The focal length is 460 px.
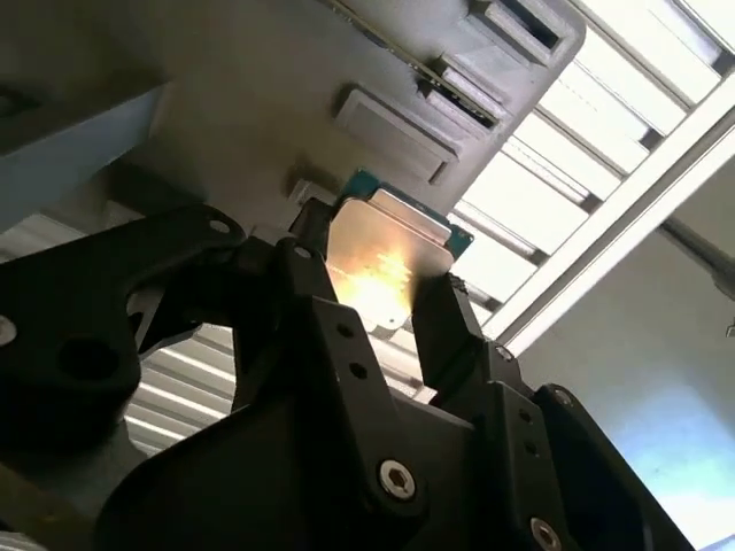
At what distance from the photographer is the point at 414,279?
146 mm

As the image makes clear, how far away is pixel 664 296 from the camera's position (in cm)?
131.2

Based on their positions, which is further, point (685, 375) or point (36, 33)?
point (685, 375)

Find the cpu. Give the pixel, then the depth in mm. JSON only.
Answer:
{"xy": [384, 257], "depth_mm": 141}

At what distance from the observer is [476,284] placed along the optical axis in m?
0.269

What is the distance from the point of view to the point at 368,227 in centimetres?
13.6

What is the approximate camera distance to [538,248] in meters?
0.257

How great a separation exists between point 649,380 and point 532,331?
4.960ft

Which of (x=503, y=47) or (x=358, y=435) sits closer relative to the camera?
(x=358, y=435)

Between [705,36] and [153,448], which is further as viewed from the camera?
[153,448]

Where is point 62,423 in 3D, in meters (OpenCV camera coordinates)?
(-0.040, 0.019, 0.059)

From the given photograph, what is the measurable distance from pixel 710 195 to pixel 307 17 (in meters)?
1.319

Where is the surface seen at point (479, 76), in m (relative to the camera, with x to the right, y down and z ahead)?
(0.050, -0.088, 0.200)

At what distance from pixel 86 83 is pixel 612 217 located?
268 millimetres

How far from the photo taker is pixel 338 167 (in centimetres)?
22.1

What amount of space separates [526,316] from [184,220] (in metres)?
0.233

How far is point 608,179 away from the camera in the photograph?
23.5cm

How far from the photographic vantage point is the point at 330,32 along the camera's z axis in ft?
0.625
